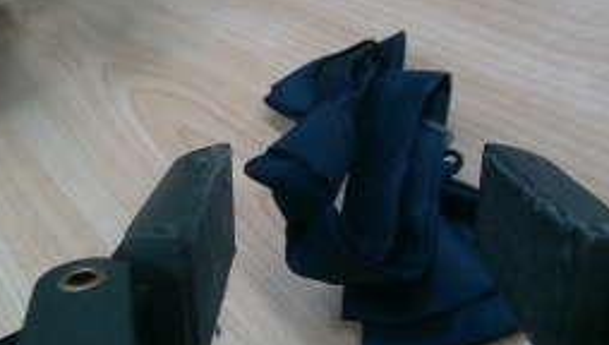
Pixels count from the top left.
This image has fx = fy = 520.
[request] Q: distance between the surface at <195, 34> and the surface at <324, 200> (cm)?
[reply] About 15.4 cm
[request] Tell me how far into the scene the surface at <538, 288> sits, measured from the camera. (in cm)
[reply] About 7.9 cm
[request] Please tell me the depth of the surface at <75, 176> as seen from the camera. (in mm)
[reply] About 193 mm
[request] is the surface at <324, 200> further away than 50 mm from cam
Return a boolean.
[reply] True
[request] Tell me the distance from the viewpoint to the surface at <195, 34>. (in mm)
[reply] About 238 mm
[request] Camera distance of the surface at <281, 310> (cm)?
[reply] About 14.0 cm
